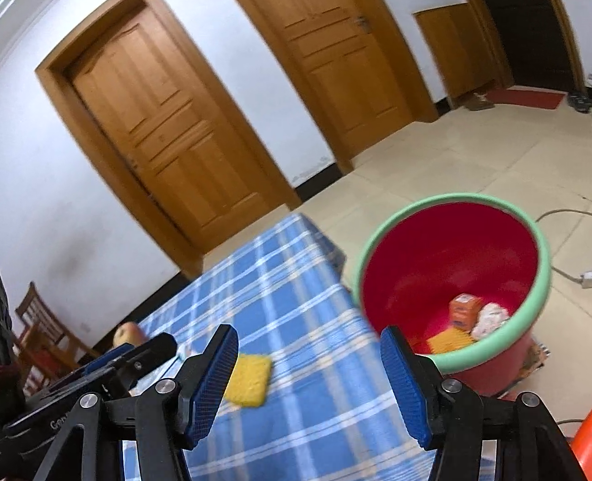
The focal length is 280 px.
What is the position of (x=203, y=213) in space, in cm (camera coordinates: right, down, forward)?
(-71.0, -21.4, 208.6)

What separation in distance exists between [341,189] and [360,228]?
0.517 metres

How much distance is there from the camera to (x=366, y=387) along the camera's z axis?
208 millimetres

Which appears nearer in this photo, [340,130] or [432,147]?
[432,147]

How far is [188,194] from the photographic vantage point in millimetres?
2006

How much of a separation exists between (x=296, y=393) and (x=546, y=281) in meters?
0.258

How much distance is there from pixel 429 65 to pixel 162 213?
2.378 m

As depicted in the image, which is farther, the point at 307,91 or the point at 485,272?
the point at 307,91

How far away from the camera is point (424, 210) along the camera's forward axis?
37.0 centimetres

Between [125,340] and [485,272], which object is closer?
[485,272]

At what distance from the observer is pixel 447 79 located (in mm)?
1809

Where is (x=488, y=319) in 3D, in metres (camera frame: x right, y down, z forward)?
(0.318, 0.128, 0.376)

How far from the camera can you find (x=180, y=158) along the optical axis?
6.134ft

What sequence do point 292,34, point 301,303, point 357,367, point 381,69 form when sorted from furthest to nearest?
point 381,69, point 292,34, point 301,303, point 357,367

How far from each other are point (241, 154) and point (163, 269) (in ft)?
3.290

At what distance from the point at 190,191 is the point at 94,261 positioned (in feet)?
3.016

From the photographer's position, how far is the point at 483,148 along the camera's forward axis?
4.351ft

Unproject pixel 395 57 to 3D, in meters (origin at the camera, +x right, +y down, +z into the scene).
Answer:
(0.744, -1.447, 1.777)

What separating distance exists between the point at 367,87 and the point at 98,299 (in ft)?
8.874

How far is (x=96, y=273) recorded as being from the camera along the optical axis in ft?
5.753

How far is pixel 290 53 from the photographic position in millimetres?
1693

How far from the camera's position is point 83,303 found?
1.801 meters

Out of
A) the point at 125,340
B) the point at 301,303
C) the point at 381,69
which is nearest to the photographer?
the point at 301,303
